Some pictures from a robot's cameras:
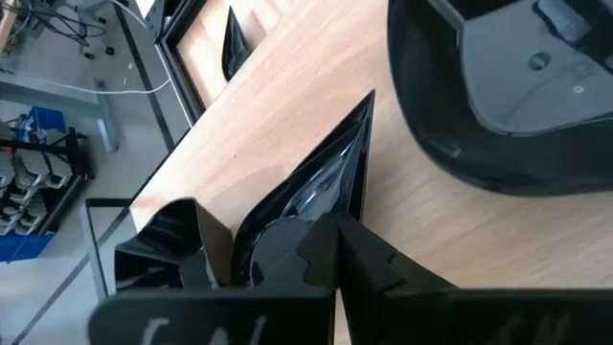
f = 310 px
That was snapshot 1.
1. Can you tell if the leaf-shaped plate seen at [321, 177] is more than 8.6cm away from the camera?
yes
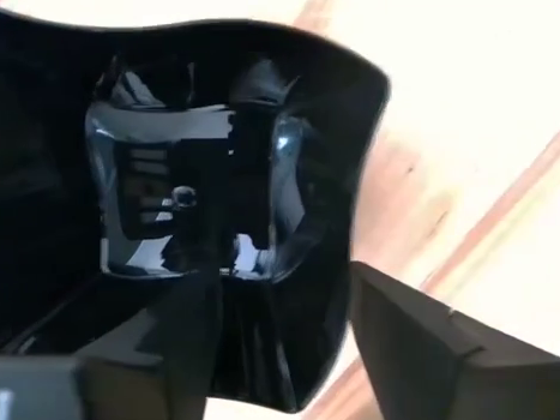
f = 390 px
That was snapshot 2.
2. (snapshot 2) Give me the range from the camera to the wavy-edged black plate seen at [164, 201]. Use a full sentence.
The distance between the lens and the wavy-edged black plate seen at [164, 201] is 10.8cm.
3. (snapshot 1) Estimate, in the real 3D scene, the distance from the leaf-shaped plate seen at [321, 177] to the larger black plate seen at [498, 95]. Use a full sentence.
The larger black plate seen at [498, 95] lies at a distance from the leaf-shaped plate seen at [321, 177] of about 7.0cm.
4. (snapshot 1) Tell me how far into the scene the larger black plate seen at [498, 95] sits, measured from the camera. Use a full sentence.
The distance between the lens and the larger black plate seen at [498, 95] is 10.6cm.
